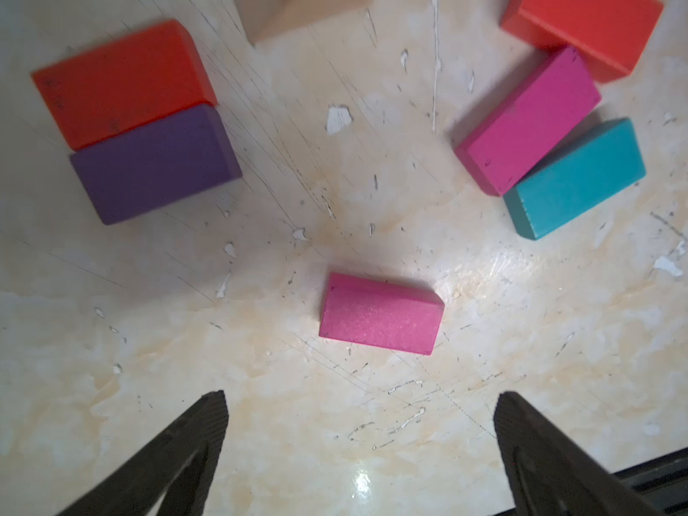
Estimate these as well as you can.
Which object lies further away from the lens, the spot at pixel (551, 332) or the red rectangular block near (124, 80)?
a) the spot at pixel (551, 332) b) the red rectangular block near (124, 80)
a

Looking at this photo, is the purple block near (155, 164) farther from the camera than the spot at pixel (176, 286)?
a) No b) Yes
a

Find the depth of the magenta block near (528, 130).
a) 200 mm b) 126 mm
b

What's the range from the camera to the lone pink rectangular block near (381, 314)?
a) 72 mm b) 146 mm
b

